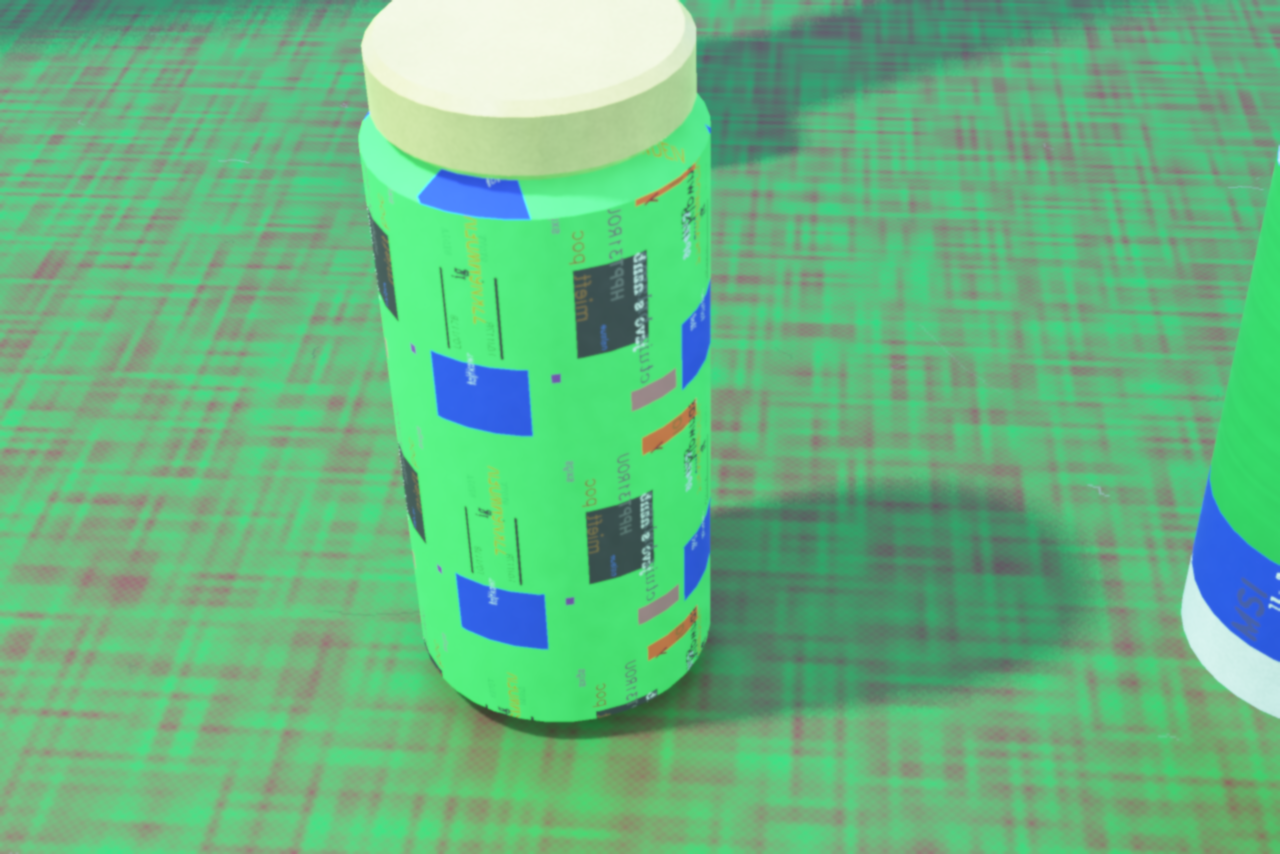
straight-line distance the jar at pixel column 547, row 339 to pixel column 348, row 505: 14.2 centimetres
straight-line distance pixel column 86, row 323 to pixel column 1241, row 281: 32.2 centimetres
straight-line distance pixel column 1237, row 544 to pixel column 1241, row 610: 1.5 centimetres
straight-line distance pixel column 27, row 383 to pixel column 374, row 468: 10.4 centimetres
pixel column 1241, row 610 depth (from camera): 38.9 centimetres
the jar at pixel column 547, row 339 camera range: 33.0 centimetres
pixel column 86, row 323 camera distance: 52.0 centimetres
